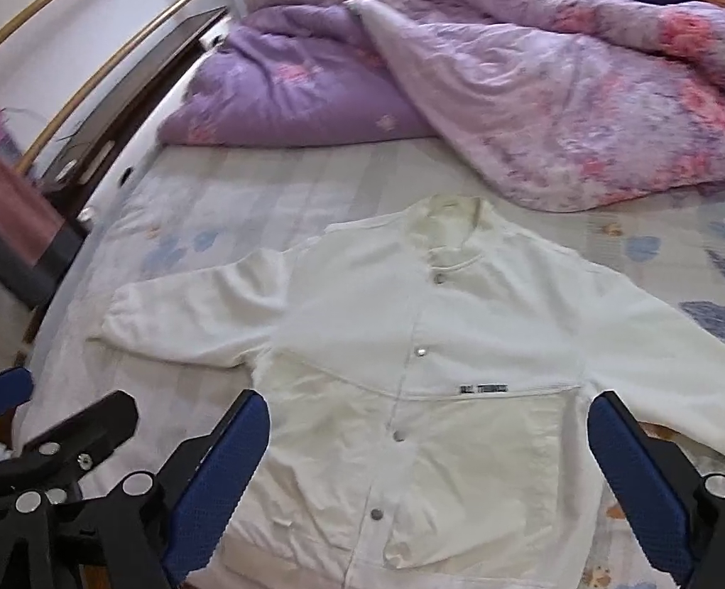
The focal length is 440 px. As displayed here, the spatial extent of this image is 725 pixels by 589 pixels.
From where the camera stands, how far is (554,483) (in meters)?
0.479

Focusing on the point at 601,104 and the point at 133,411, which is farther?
the point at 601,104

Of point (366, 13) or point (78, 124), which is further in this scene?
point (78, 124)

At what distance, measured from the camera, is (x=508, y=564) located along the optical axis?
0.438 metres

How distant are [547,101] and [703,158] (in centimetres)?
31.3

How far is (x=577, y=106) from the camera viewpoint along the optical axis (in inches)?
26.81

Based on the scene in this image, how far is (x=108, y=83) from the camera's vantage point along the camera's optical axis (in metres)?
1.811

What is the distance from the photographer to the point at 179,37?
1.966 m

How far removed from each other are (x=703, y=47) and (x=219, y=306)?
3.343ft

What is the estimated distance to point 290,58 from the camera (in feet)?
3.425

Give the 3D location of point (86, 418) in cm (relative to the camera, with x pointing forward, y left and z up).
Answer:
(12.4, 9.6, -4.2)

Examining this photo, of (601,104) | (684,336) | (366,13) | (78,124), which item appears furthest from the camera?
(78,124)

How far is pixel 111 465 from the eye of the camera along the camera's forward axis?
0.661m

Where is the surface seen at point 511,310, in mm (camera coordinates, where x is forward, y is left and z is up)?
(627, -222, -25)

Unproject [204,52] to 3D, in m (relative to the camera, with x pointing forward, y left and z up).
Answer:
(2.001, 0.900, 1.281)

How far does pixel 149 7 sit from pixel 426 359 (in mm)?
2554

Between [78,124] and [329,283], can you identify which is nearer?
[329,283]

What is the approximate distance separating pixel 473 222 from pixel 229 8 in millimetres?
2252

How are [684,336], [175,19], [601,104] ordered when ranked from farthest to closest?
1. [175,19]
2. [601,104]
3. [684,336]

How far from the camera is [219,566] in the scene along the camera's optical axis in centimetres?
53.1

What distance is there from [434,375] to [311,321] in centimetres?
21.6

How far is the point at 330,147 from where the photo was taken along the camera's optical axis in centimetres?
93.6

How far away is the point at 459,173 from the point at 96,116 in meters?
1.821
